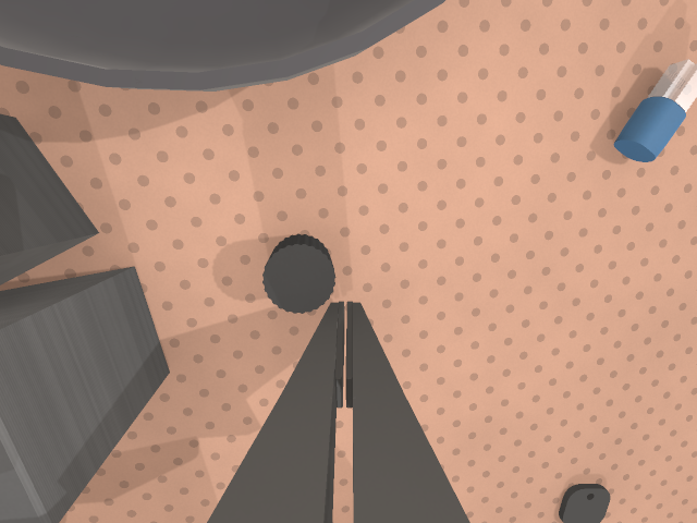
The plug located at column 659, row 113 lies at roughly 119 mm from the camera.
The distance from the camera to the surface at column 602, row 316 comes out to 148 mm.
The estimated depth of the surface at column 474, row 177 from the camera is 128 mm.
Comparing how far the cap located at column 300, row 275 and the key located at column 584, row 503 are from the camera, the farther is the key.
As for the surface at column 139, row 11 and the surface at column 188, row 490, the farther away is the surface at column 188, row 490.
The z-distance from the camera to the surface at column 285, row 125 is 116 mm.
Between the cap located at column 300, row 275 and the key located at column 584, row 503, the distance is 187 mm.
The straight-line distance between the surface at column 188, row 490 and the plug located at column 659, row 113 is 234 mm.
